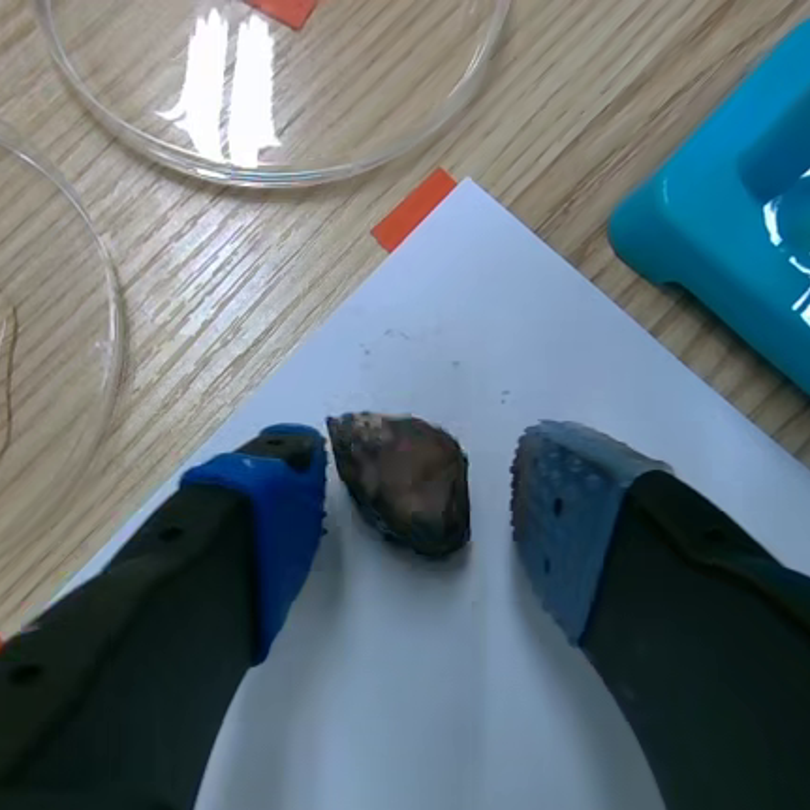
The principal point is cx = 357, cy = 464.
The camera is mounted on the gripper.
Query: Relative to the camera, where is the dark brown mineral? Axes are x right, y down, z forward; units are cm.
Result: [0.8, 0.5, 12.4]
